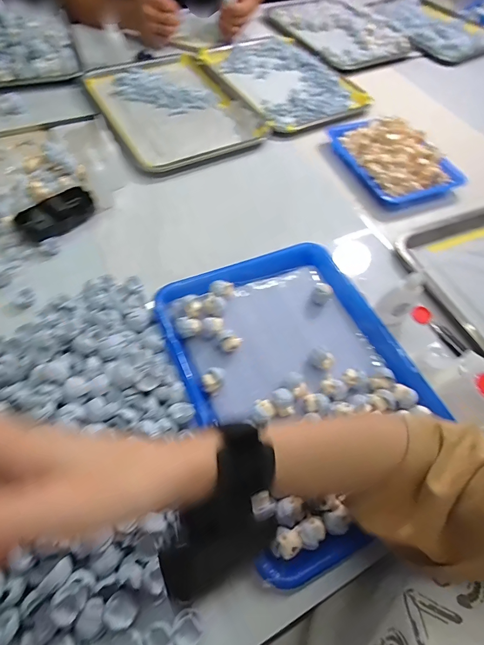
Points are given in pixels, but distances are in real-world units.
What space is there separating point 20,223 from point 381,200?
54.6 centimetres

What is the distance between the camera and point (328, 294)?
1.465ft

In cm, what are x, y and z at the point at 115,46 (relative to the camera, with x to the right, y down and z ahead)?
(-26.8, -58.4, 72.1)

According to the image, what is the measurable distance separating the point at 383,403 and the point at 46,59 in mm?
864

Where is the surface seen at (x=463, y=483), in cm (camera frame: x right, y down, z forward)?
(13.9, 10.1, 21.4)

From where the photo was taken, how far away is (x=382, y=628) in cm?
23.4

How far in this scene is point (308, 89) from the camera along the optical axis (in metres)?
0.74

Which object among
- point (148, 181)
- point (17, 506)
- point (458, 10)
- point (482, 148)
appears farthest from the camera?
point (458, 10)

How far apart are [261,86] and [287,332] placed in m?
0.60

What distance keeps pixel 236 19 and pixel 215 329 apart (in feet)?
2.58

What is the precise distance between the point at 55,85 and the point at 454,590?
3.034 feet

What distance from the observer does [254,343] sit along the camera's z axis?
415 millimetres

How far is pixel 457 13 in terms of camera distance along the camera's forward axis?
96.0 centimetres

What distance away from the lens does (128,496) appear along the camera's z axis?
151 mm

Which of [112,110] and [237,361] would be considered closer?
[237,361]

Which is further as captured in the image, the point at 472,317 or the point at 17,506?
the point at 472,317

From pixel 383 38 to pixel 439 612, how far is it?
109.6 centimetres

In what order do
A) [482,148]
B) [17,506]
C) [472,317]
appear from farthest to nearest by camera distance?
[482,148], [472,317], [17,506]

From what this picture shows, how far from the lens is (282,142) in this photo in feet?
2.03

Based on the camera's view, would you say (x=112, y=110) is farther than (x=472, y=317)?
Yes

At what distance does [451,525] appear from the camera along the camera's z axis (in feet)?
0.70

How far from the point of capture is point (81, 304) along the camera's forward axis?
420 millimetres

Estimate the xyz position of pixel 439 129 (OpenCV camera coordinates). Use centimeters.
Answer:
(47.9, -46.6, 82.5)
